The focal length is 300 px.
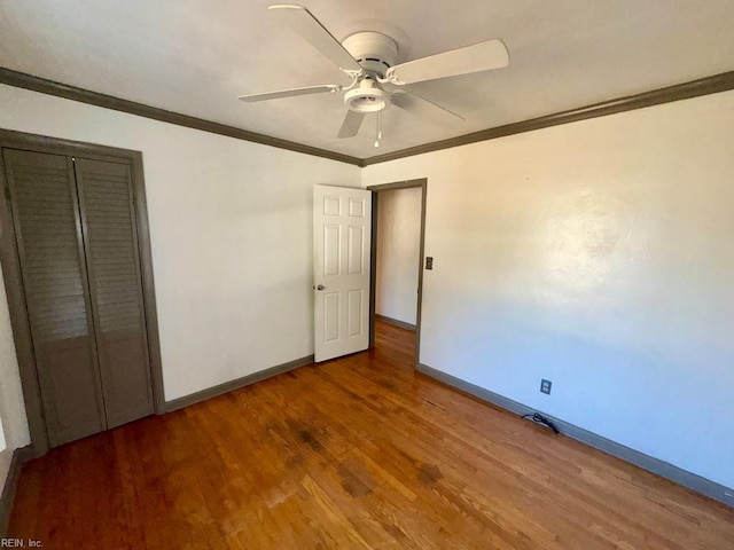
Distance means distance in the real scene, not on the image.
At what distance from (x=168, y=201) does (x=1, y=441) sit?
1.65m

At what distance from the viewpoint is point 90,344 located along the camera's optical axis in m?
2.08

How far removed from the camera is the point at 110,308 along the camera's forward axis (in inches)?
84.0

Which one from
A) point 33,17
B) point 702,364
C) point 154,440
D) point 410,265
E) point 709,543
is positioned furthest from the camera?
point 410,265

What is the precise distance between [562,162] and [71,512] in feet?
12.2

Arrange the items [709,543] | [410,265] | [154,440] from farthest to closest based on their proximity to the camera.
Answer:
[410,265], [154,440], [709,543]

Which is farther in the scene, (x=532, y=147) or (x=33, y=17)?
(x=532, y=147)

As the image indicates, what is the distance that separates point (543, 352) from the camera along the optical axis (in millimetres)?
2389

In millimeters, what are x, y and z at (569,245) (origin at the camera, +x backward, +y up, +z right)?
(-2207, 217, 1505)

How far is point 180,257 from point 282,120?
4.51ft

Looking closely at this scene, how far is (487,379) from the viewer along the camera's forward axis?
273 cm

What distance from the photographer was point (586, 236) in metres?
2.12

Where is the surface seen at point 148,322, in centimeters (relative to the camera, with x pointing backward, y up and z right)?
(-229, -37, -168)

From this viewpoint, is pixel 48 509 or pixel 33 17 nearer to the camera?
pixel 33 17

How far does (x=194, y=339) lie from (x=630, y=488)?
3.25 m

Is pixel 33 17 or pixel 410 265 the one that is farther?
pixel 410 265

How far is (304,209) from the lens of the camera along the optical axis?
3152 mm

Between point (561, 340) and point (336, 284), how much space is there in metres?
2.19

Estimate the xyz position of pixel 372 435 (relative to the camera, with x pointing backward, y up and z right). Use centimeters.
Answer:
(-221, -120, 4)

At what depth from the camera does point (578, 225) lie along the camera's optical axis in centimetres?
216

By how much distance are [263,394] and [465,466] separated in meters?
1.79

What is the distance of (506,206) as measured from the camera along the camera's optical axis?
2.50 m

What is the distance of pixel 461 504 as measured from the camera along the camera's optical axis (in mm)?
1661
